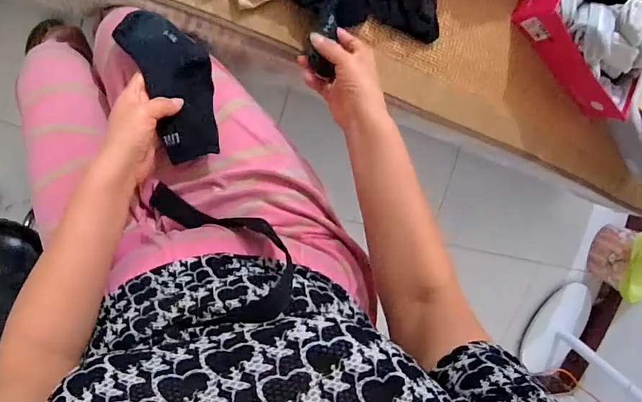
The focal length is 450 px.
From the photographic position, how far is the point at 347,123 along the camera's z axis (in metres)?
0.472

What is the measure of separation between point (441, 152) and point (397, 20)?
0.644 metres

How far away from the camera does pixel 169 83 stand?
43.5 centimetres

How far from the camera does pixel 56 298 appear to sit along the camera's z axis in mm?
327

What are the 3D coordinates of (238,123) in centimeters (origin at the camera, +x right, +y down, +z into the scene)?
(-9.0, -8.5, 47.8)

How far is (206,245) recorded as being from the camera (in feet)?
1.392

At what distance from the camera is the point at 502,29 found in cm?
61.3

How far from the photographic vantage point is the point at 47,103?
1.500ft

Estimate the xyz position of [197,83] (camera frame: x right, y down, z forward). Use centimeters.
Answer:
(-12.8, -12.3, 44.3)

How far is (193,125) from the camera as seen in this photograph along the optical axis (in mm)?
437

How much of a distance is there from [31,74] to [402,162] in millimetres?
453

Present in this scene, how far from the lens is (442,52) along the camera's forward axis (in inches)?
23.25

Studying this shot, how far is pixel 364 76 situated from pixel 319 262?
0.651 ft

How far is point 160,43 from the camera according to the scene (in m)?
0.431

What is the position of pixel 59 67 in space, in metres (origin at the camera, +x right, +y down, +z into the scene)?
(-0.318, -0.160, 0.460)
